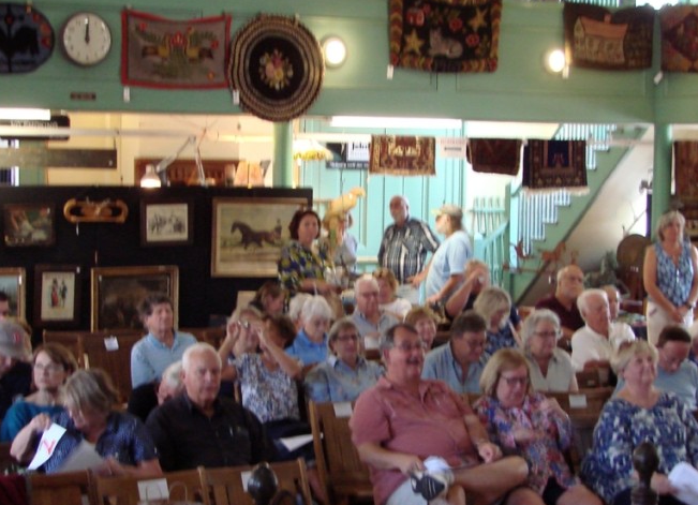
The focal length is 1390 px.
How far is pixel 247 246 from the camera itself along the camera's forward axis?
11215mm

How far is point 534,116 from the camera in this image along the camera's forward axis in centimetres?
1269

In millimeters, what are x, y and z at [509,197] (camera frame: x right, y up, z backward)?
(1843, 626, -15915)

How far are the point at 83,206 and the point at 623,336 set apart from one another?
4213mm

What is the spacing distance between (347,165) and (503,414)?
10286 mm

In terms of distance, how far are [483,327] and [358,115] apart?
462cm

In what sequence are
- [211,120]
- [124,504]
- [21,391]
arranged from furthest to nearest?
[211,120] → [21,391] → [124,504]

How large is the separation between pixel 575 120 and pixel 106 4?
176 inches

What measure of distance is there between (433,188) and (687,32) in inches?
190

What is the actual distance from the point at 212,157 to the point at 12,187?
5336 millimetres

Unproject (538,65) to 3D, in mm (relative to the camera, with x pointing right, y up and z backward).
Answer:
(1727, 1697, -12684)

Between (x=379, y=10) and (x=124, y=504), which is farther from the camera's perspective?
(x=379, y=10)

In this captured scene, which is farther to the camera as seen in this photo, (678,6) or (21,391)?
(678,6)

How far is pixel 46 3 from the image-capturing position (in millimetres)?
10968

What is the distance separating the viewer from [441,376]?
7827mm

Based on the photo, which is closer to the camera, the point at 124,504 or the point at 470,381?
the point at 124,504

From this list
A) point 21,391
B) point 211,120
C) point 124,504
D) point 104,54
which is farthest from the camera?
point 211,120

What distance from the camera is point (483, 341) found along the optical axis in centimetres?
767

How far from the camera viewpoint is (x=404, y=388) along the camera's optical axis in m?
6.73

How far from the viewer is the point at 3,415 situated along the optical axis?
291 inches

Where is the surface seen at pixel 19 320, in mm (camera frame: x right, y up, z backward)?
(-1946, -399, -8169)

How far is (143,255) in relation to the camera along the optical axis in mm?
10966

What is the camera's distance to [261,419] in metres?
7.72
